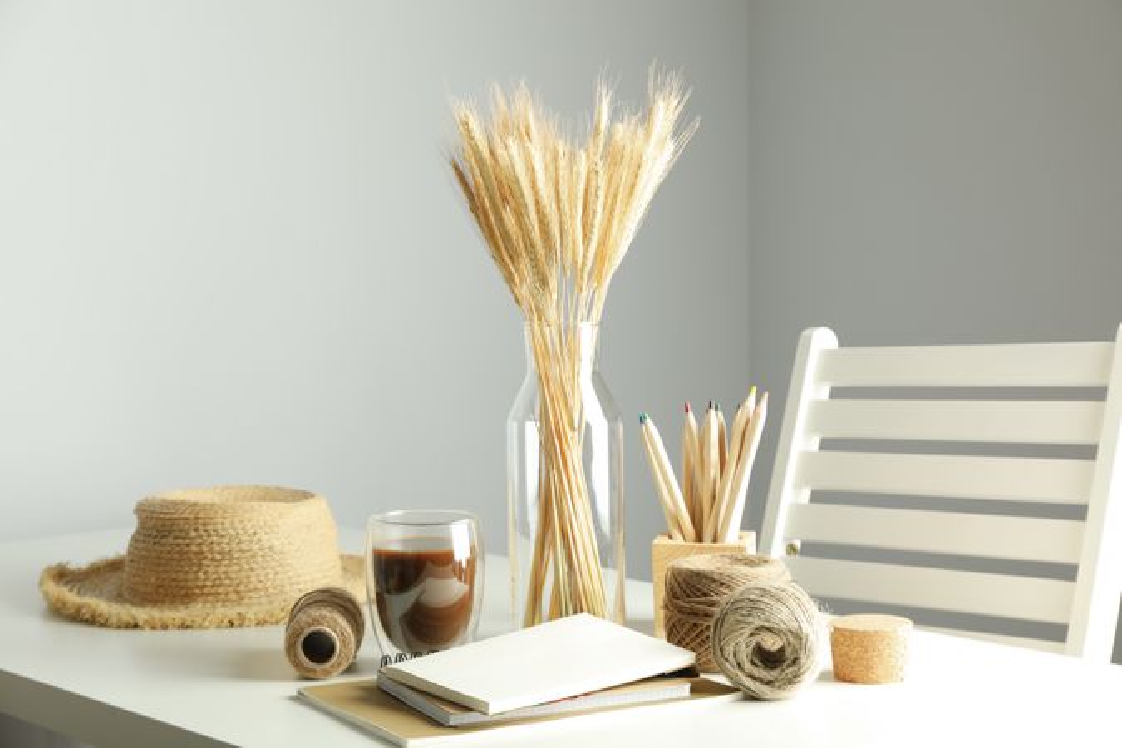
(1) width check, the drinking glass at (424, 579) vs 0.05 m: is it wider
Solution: Yes.
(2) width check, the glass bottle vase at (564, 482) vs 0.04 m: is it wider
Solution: Yes.
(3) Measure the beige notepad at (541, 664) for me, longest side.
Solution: Around 0.21 m.
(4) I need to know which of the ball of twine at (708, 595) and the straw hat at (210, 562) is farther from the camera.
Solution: The straw hat.
